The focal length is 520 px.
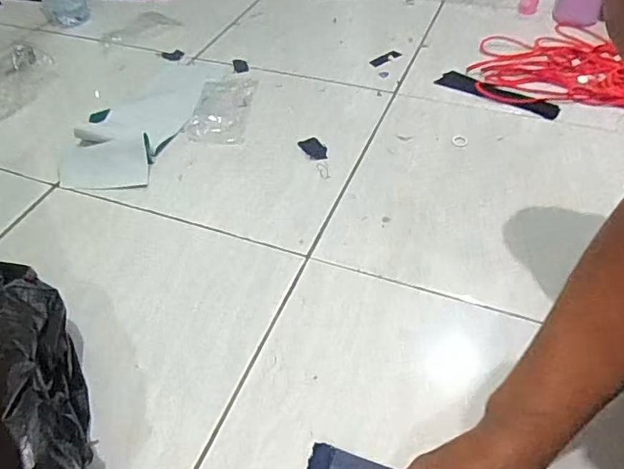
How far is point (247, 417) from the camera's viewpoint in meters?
0.495

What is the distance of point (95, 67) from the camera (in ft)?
3.064

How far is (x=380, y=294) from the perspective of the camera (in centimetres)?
60.3

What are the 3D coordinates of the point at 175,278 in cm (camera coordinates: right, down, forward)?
(-16.7, 5.3, 62.7)

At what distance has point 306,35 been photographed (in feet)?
3.339

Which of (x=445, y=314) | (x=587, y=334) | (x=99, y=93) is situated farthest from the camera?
(x=99, y=93)

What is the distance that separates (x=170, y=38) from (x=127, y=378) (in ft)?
2.432

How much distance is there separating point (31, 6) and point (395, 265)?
1.037m

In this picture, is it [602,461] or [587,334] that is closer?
[587,334]

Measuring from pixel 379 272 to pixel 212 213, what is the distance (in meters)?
0.240

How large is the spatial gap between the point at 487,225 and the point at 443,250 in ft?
0.243

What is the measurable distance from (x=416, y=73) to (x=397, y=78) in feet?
0.121

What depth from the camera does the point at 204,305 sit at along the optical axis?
603 millimetres

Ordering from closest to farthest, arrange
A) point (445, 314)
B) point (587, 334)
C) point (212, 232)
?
point (587, 334) < point (445, 314) < point (212, 232)

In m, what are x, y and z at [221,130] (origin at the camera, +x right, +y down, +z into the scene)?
(-0.142, -0.162, 0.807)

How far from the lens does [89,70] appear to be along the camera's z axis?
0.925 metres

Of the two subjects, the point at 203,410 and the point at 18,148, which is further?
the point at 18,148

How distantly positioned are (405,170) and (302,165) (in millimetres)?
150

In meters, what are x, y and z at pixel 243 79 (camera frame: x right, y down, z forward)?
(-0.120, -0.270, 0.900)

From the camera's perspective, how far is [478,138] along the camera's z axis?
2.597 feet

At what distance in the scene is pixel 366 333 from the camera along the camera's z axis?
568 millimetres

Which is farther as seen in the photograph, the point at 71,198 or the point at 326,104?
the point at 326,104

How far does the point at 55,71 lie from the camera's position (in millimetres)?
919
